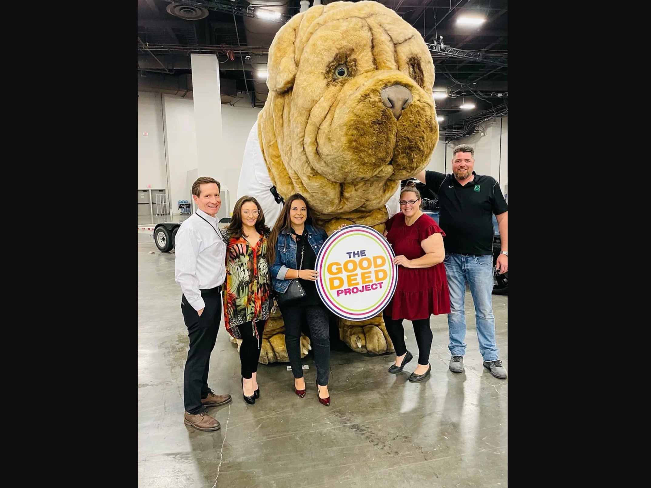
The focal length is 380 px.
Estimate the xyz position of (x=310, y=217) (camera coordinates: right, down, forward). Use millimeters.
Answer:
(-98, -169, 2463)

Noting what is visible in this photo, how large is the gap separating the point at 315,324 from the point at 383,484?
927 mm

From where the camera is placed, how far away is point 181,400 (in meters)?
2.54

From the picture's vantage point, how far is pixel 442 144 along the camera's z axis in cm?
1984

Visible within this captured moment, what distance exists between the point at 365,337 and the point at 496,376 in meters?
0.99

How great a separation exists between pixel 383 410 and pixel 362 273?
84cm

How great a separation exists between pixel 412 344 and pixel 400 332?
0.80 meters

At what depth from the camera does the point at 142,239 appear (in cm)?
1064

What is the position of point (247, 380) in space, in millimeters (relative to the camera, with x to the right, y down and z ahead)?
(-495, 873, 2441)

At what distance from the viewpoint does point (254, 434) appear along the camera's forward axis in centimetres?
211

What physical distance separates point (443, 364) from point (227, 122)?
46.5 feet

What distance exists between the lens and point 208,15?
9.34m

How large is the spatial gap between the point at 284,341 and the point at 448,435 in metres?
1.36

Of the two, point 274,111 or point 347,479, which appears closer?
point 347,479

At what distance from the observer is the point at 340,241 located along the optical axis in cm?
237

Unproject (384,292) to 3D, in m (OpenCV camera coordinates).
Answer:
(0.38, 0.31, 2.47)

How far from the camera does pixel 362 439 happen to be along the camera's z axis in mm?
2041

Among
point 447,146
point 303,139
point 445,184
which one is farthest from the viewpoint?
point 447,146

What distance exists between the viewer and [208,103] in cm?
1009

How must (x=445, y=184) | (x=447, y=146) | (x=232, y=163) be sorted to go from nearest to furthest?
(x=445, y=184), (x=232, y=163), (x=447, y=146)

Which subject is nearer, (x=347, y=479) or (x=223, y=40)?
(x=347, y=479)

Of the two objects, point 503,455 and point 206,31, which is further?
point 206,31

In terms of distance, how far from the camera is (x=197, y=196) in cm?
208
